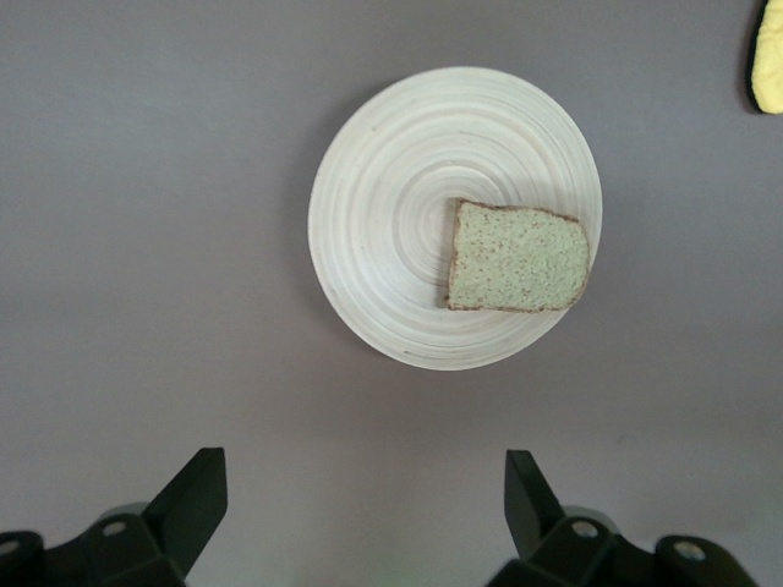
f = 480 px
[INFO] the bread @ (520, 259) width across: 5.7 in
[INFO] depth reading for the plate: 18.6 in
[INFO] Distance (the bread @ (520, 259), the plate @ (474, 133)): 5.4 in
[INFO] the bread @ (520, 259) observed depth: 19.6 in
